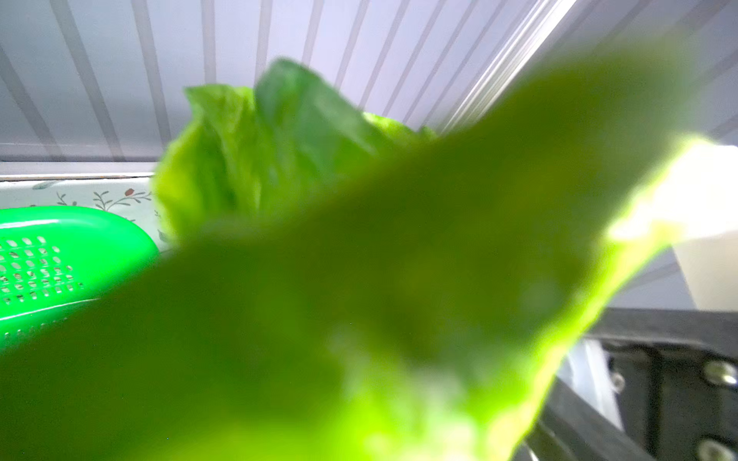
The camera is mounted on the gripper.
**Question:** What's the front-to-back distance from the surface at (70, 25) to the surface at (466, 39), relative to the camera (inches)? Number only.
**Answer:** 7.3

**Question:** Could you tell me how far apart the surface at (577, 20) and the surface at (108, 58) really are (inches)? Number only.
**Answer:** 24.8

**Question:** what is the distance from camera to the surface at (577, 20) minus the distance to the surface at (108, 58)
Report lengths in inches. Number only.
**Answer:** 5.3

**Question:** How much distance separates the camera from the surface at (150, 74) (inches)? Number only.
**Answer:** 11.7

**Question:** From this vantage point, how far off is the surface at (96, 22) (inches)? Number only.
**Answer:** 9.7

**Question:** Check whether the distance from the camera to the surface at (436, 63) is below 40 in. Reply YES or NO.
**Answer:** YES

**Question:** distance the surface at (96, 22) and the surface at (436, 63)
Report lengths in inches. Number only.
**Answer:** 16.9

